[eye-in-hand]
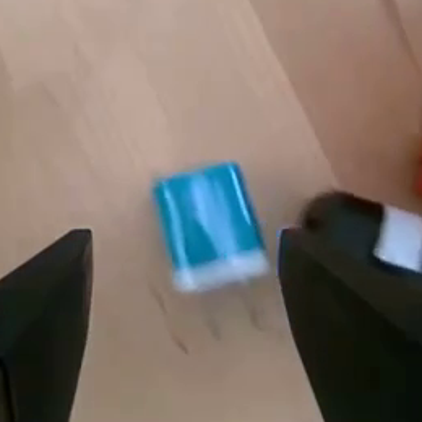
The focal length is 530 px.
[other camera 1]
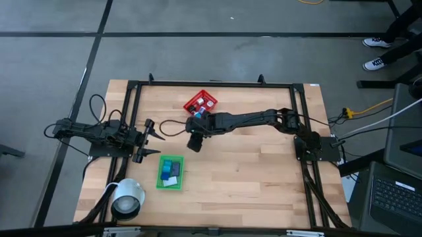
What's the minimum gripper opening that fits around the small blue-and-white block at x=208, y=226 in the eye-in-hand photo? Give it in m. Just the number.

0.026

